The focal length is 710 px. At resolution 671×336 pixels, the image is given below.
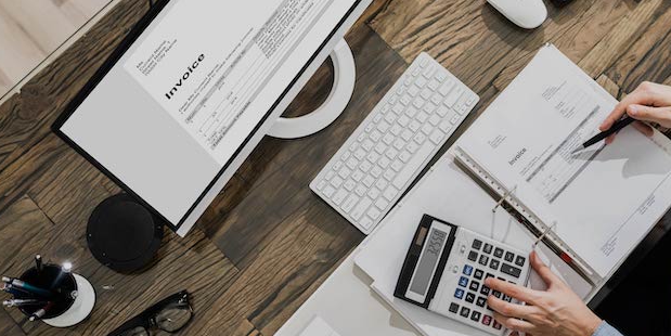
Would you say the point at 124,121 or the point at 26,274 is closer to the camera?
the point at 124,121

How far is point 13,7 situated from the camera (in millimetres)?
2255

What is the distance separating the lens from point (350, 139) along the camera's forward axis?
1258mm

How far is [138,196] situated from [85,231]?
0.27m

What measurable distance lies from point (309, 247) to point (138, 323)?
0.99 ft

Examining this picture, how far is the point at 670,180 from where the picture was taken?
1.14m

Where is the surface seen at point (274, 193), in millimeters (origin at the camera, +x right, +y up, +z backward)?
(-106, -45, -1272)

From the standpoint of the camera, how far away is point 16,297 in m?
1.14

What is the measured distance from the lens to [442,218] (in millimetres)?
1183

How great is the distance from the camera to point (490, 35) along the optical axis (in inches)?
51.3

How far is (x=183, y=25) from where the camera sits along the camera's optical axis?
0.95 m

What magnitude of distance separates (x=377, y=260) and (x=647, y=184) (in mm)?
463

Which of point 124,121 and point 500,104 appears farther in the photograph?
point 500,104

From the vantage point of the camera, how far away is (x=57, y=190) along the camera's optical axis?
1.28 metres

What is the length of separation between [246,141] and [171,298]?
0.29 m

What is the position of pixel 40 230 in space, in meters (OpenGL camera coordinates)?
(-0.50, -0.11, -1.27)

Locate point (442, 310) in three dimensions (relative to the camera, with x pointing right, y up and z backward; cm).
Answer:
(17, -23, -114)

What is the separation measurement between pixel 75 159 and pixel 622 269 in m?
0.99

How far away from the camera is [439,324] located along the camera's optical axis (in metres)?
1.15

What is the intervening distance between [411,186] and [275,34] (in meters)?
0.36

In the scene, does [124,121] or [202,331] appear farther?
[202,331]
